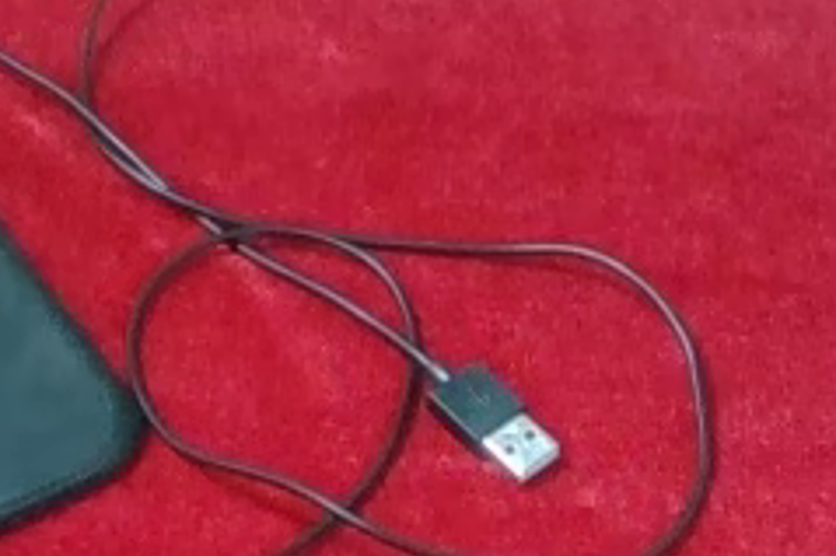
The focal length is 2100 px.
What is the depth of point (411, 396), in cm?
47.2
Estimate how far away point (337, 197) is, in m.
0.52
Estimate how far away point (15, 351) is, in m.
0.48
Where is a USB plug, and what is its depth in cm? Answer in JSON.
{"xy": [477, 407], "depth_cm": 46.3}
